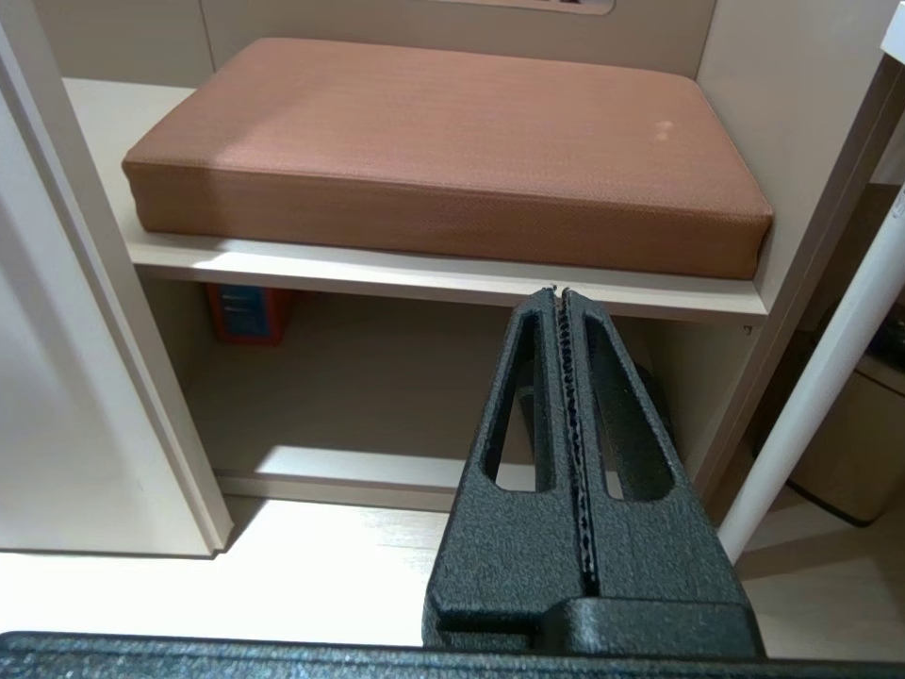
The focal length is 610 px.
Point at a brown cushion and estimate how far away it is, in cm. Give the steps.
Location: (347, 144)
Edges: (153, 129), (751, 177)
Size in pixels = √((751 - 153)² + (177 - 129)²) = 600 px
Real size ≈ 67.2 cm
Depth = focal length × real size / size in pixels = 610 × 67.2 / 600 = 68.3 cm
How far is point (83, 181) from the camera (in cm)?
50.8
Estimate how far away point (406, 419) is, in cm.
97.8
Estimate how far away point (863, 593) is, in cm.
87.0
